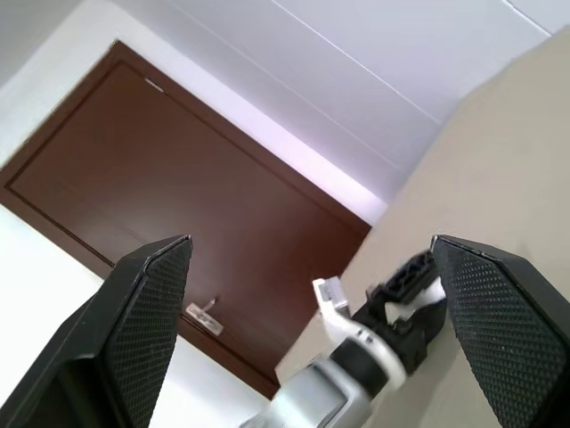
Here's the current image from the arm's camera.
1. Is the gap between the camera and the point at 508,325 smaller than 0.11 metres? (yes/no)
Yes.
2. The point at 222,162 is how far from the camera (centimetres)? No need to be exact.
121
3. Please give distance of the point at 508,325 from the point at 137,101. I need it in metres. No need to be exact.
1.30
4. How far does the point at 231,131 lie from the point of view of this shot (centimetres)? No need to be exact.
123
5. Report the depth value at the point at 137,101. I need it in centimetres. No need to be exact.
118
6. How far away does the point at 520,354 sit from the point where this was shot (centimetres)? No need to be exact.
7
